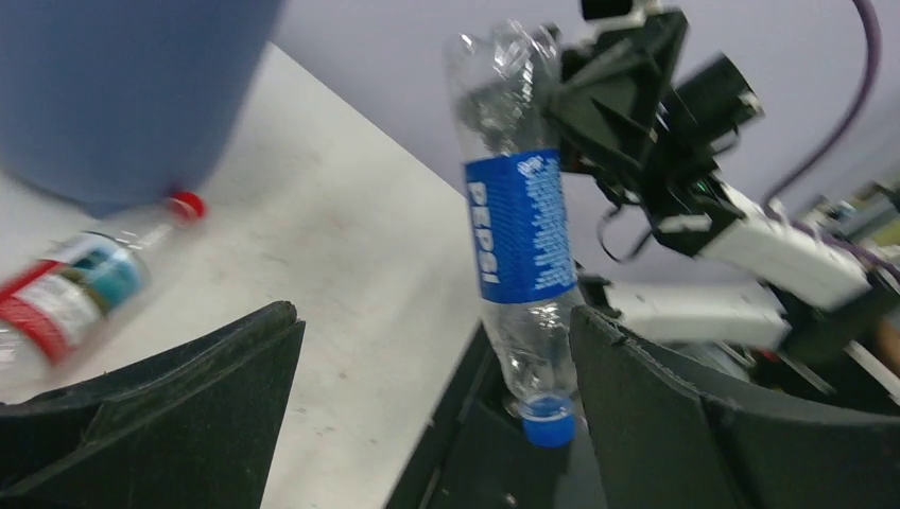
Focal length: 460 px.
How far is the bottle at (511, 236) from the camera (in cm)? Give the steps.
Real size: about 4.9 cm
Endpoints: (473, 242), (566, 228)
Size in pixels = sqrt((566 - 473)^2 + (242 - 228)^2) = 94 px
Distance from the camera = focal length * real size / size in pixels = 460 * 4.9 / 94 = 24.0 cm
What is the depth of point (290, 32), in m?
0.816
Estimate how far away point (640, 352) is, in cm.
9.9
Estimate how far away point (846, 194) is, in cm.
66.7
